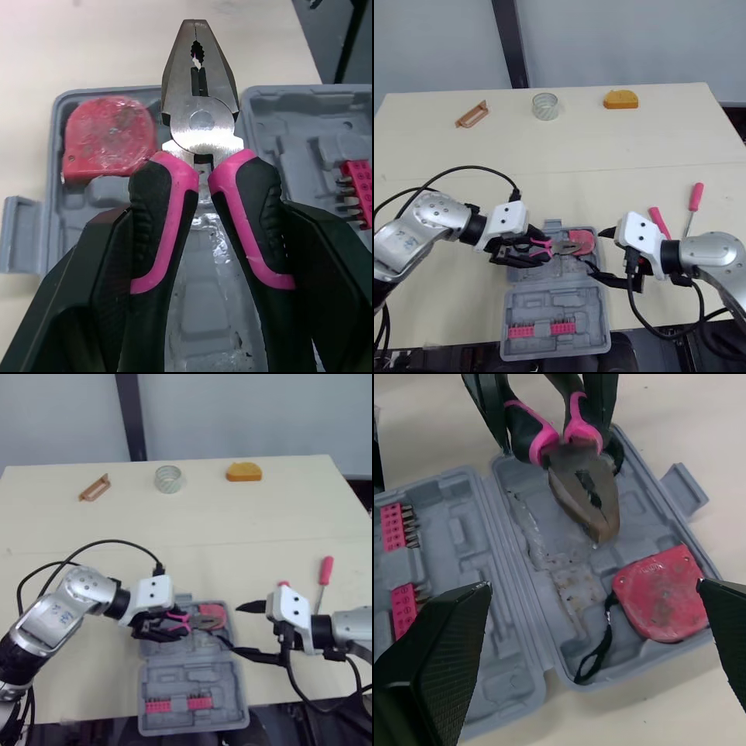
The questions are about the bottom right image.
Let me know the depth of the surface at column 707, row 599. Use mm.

94

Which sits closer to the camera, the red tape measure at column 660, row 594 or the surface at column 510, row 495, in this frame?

red tape measure at column 660, row 594

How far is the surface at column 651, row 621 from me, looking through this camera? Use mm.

189

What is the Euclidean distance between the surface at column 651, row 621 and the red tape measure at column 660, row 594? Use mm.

19

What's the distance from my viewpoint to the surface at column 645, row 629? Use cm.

18.7

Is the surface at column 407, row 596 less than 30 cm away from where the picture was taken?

yes

